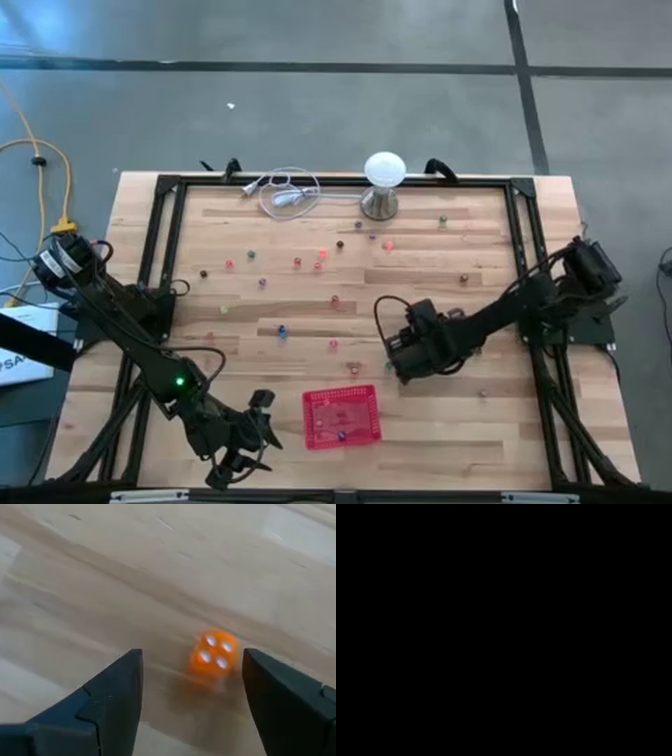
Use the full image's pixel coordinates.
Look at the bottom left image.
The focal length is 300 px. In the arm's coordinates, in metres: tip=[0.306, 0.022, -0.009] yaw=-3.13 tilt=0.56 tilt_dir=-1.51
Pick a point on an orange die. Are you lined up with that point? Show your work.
Orange die: pixel (213, 656)
Going straight down, the gripper lands at: (197, 658)
Error right in the picture: about 0.006 m
Error up in the picture: about 0.001 m
Picture right, in the arm's axes = (cos(yaw), sin(yaw)) = (cos(-3.13), sin(-3.13)) = (-1.000, -0.012)
Picture up, in the arm's axes = (-sin(yaw), cos(yaw)) = (0.012, -1.000)
Move = error right * picture right + error up * picture up = 0.006 * (-1.000, -0.012) + 0.001 * (0.012, -1.000) = (-0.006, -0.001) m
Target = tip + move = (0.306, 0.022) + (-0.006, -0.001) = (0.300, 0.021) m
Distance to move = sqrt((-0.006)^2 + (-0.001)^2) = 0.006 m
Lined up (within 0.02 m)? 0.006 < 0.02, so yes
